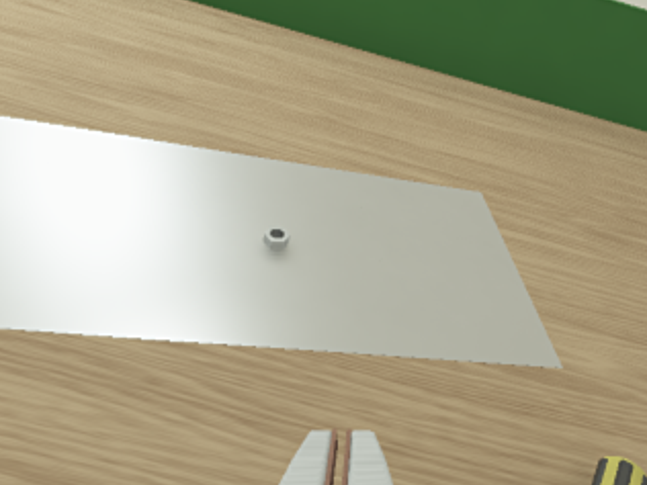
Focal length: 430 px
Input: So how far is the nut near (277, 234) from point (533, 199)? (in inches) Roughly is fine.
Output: 11in
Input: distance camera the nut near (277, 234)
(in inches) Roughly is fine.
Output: 13in
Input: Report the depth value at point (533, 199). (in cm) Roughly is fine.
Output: 43cm
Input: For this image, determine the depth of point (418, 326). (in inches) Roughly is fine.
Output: 11in
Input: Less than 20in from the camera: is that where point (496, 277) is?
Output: yes
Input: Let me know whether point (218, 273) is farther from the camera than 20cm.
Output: yes
